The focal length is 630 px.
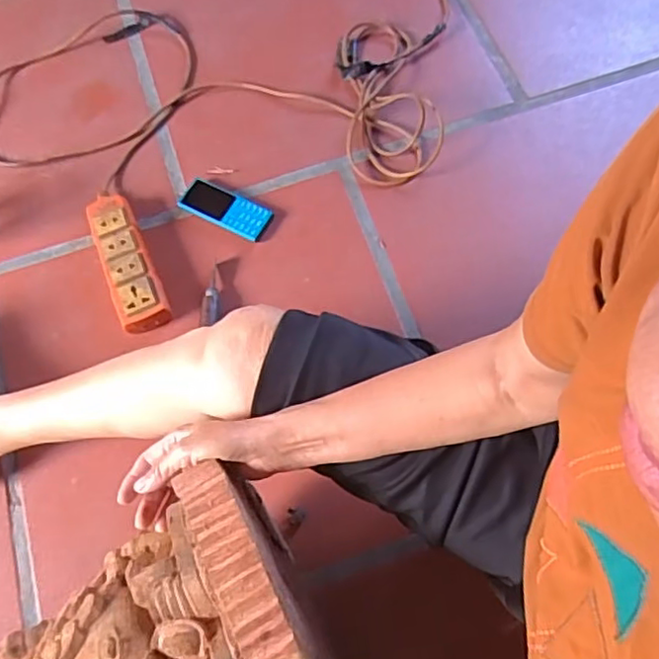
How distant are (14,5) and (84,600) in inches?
39.03

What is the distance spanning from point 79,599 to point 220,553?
0.479 feet

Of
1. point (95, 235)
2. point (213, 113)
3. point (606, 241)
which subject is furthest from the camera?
point (213, 113)

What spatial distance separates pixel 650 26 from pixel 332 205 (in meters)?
0.59

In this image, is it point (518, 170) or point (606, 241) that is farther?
point (518, 170)

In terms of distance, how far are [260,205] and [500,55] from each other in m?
0.45

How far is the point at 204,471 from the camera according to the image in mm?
527

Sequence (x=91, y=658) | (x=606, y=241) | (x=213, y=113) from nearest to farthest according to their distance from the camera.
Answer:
1. (x=606, y=241)
2. (x=91, y=658)
3. (x=213, y=113)

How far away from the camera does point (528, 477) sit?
52.4 cm

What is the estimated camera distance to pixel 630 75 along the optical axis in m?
0.94

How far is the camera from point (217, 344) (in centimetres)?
57.6

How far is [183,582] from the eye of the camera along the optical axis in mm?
509

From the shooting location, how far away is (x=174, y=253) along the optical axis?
2.879 feet

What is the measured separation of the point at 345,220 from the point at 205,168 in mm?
224

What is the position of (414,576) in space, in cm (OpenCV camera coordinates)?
(9.5, 27.7, 69.8)

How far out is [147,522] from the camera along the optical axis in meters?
0.57

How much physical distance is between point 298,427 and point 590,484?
0.810ft

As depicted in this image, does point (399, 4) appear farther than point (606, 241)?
Yes

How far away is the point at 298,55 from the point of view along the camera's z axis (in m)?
0.99

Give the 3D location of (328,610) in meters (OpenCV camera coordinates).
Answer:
(-0.001, 0.309, 0.687)

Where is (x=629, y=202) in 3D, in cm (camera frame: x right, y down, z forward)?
(13.3, -5.6, 27.4)

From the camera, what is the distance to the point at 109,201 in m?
0.86
